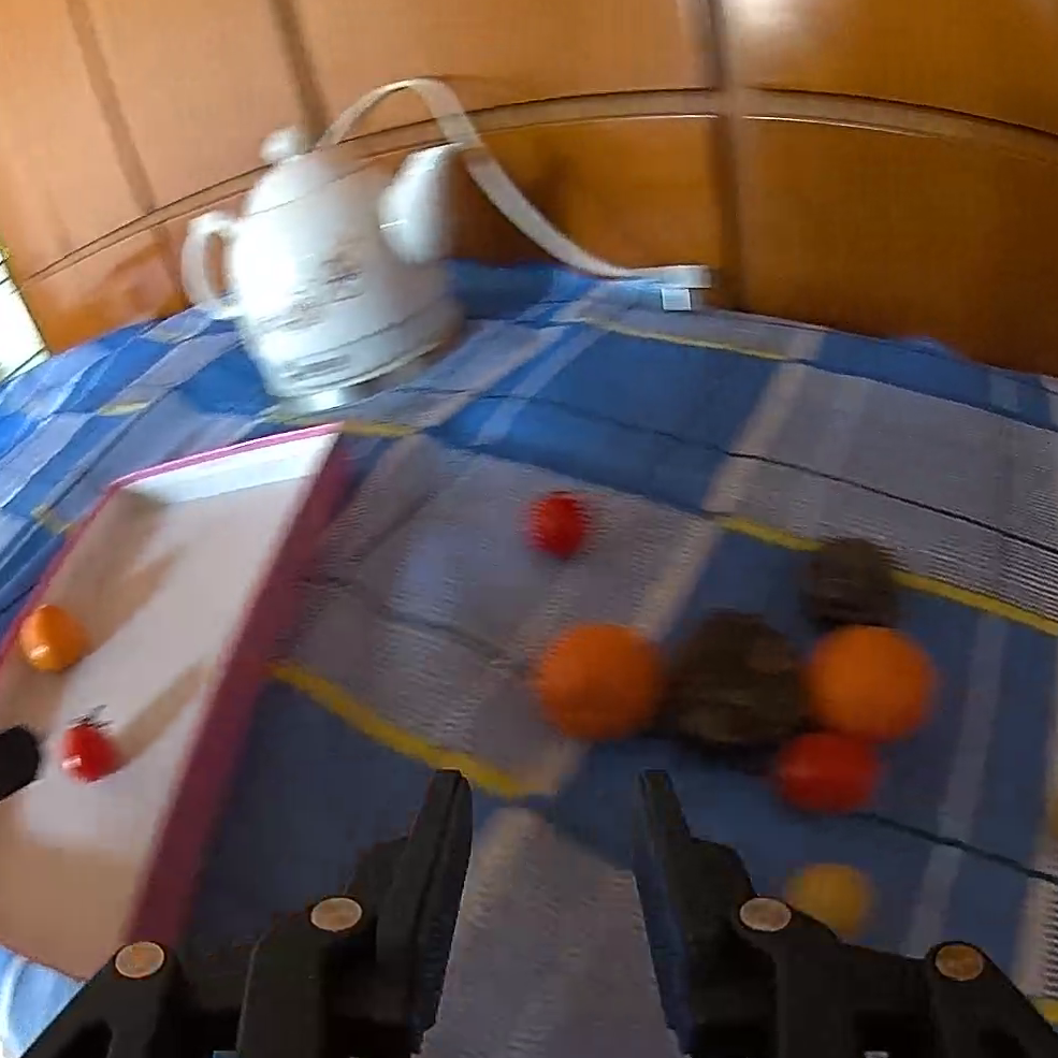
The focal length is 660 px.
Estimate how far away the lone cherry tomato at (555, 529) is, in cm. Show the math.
Actual span ≈ 2.9 cm
Edges: (547, 556), (568, 492)
Span in the image = √((568 - 547)² + (556 - 492)²) = 67 px
Distance from the camera = focal length × actual span / span in the image = 660 × 2.9 / 67 = 28.6 cm
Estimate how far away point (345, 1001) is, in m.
0.06
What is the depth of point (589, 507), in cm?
30.5
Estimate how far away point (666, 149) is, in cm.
37.9
